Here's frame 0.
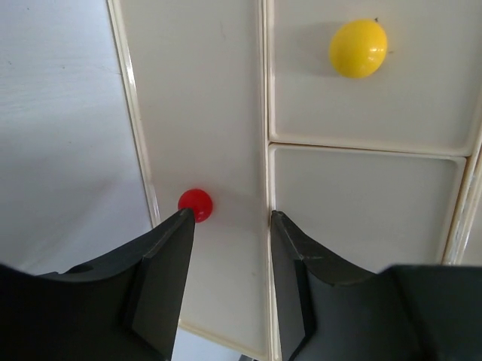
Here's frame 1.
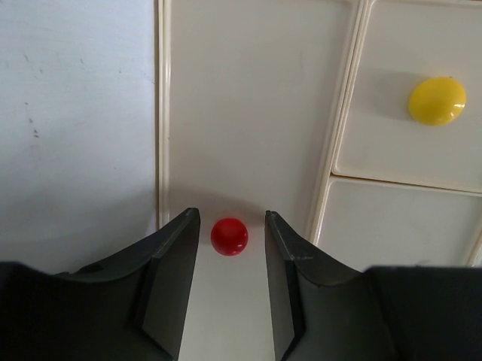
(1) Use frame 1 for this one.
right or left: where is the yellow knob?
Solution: right
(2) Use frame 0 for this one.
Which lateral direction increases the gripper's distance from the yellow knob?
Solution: left
